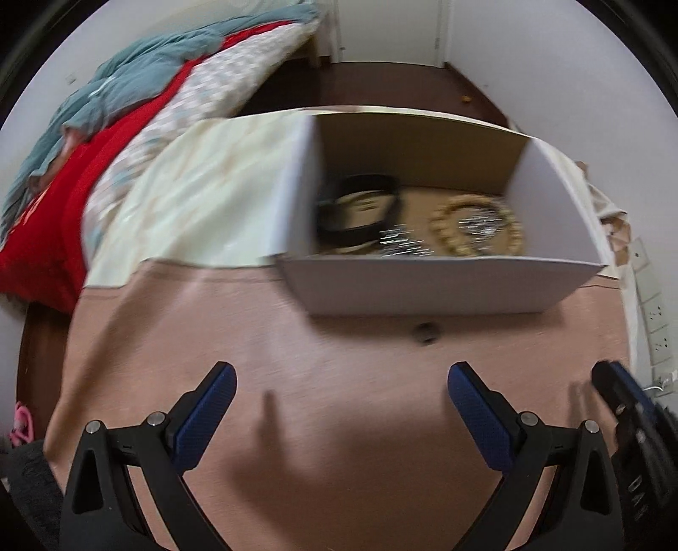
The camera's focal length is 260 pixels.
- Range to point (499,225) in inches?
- 7.1 inches
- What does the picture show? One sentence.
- Black robot gripper fingers with blue pads reach toward an open white box holding a beaded bracelet, a black band and silvery metal items on a cloth-covered table, with a bed and a door behind.
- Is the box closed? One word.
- No
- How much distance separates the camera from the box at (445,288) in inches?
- 4.6 inches
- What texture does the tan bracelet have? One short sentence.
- It is bumpy, made of round beads.
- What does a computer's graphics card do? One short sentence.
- It processes and renders images for display on a screen.
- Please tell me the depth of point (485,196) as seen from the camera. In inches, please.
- 7.7 inches
